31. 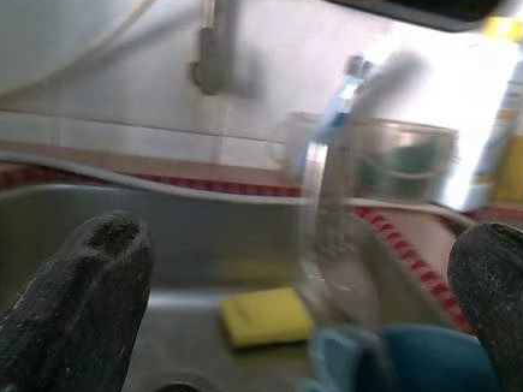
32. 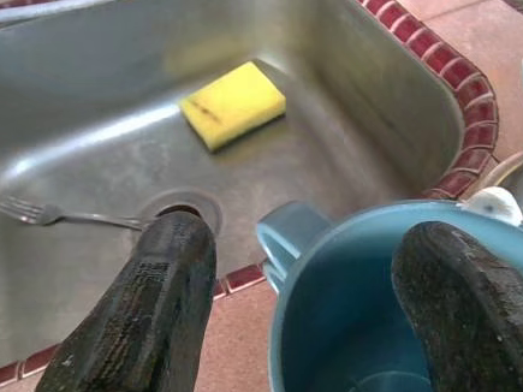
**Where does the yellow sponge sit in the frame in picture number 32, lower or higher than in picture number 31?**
higher

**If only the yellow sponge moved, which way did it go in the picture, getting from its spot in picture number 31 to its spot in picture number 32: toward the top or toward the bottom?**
toward the top

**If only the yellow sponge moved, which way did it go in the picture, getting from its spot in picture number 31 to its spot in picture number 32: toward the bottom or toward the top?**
toward the top

